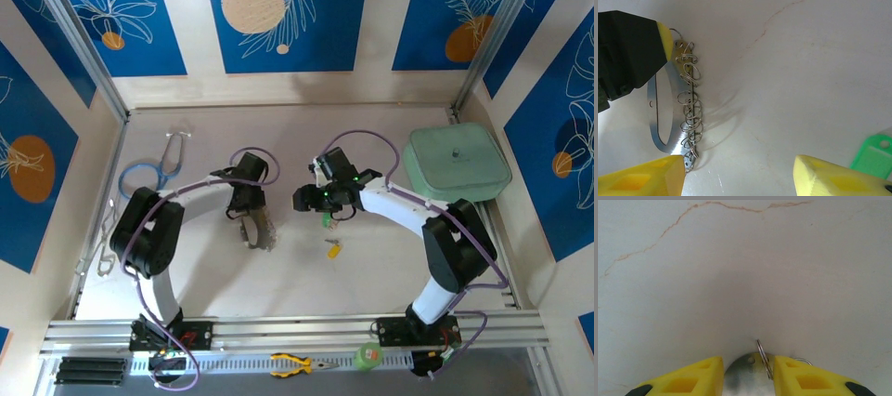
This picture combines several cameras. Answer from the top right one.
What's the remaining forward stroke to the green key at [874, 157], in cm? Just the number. 3.2
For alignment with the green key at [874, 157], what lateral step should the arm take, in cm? right by 9.5
